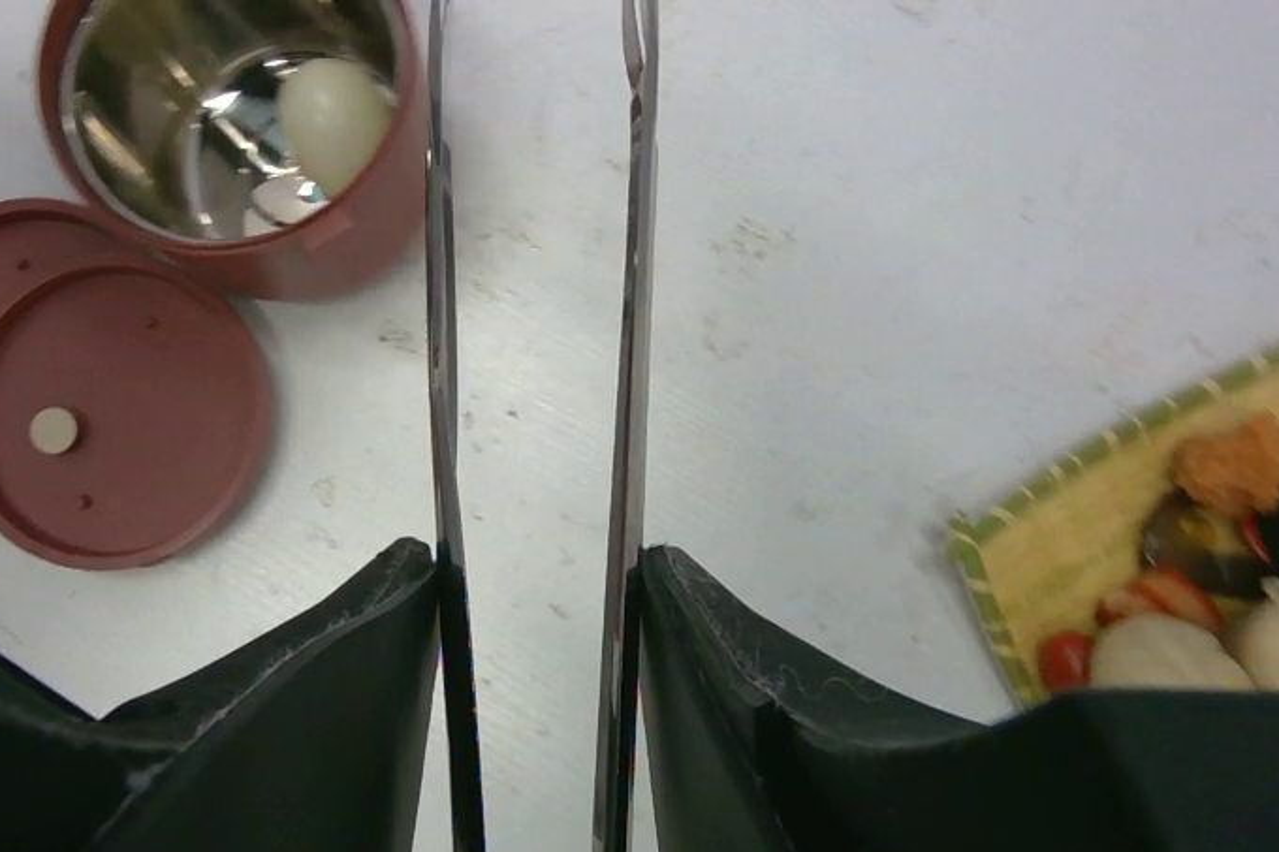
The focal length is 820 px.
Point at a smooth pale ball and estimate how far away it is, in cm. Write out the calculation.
Location: (337, 111)
Edge pixels: (292, 148), (378, 87)
Size in the image = √((378 - 292)² + (148 - 87)²) = 105 px
Actual size ≈ 4.7 cm
Depth = focal length × actual size / size in the image = 820 × 4.7 / 105 = 36.7 cm
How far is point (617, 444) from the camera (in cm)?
37.6
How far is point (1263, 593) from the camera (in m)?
0.337
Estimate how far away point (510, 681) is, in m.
0.371
